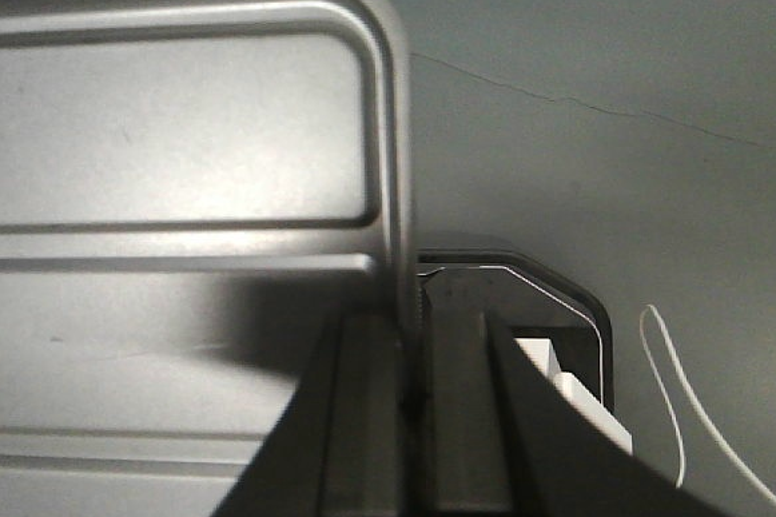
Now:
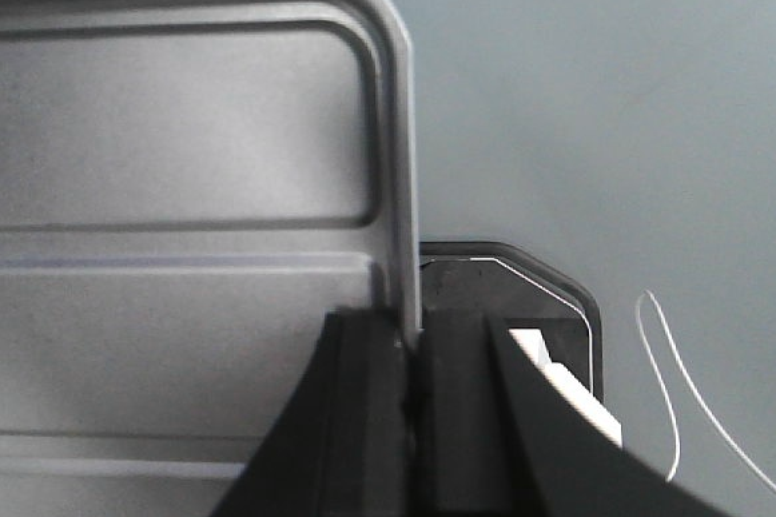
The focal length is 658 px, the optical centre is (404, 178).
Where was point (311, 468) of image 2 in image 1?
on the gripper
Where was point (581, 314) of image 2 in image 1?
[592, 324]
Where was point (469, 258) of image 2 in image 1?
[479, 266]
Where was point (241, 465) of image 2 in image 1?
on the gripper
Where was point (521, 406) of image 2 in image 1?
on the gripper
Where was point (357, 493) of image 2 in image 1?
on the gripper
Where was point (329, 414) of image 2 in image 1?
on the gripper
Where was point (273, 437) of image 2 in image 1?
on the gripper
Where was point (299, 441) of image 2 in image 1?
on the gripper
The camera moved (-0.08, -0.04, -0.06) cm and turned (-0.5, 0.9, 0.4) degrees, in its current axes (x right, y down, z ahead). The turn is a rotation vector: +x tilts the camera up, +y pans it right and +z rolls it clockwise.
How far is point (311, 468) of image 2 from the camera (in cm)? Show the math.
In image 1: it moves with the camera, so can't triangulate
Depth ~ 6.6 cm
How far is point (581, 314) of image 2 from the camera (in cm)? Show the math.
In image 1: (592, 324)
Lens distortion: small
Without the rotation = (592, 324) rotated by (0.5, -0.9, -0.4) degrees = (582, 316)
Parallax in y = 316 - 314 = 2 px, too small to triangulate
Depth ~ 90.2 cm
